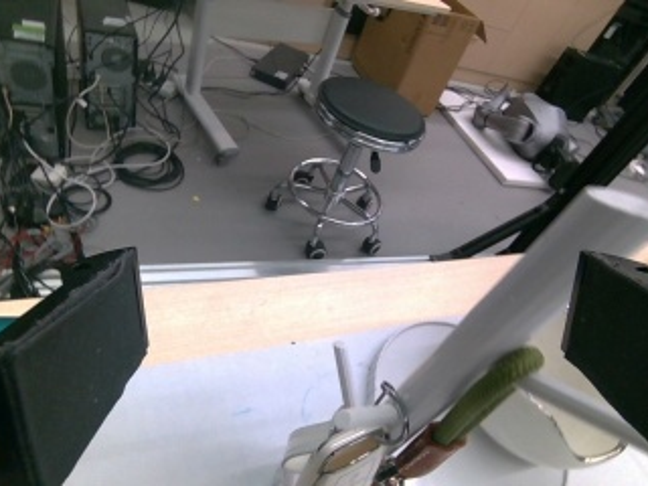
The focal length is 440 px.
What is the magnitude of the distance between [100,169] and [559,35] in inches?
120.41

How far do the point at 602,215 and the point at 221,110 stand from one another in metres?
1.847

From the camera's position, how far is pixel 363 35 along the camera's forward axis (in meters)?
2.465

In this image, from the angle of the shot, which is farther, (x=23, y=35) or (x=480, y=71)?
(x=480, y=71)

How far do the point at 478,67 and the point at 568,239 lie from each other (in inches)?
126.86

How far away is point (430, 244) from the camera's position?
164.0 centimetres

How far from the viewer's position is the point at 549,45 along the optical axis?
9.899 ft

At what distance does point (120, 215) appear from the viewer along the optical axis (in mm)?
1239

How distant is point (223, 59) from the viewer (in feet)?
7.010

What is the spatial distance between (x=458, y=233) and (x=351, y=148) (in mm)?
668

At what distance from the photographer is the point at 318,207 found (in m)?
1.512

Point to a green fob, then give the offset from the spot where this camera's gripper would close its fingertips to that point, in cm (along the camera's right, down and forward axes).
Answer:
(489, 389), offset (4.9, 4.2, 3.5)

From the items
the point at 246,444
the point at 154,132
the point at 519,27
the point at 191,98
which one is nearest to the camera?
the point at 246,444

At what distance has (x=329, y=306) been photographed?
424 millimetres

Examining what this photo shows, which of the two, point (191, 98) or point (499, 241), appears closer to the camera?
point (499, 241)

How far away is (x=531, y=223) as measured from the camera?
150.2cm

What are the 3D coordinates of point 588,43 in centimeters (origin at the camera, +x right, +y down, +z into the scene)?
(186.3, -140.9, 313.6)

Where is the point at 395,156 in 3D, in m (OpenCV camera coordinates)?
(0.325, -0.392, 2.012)
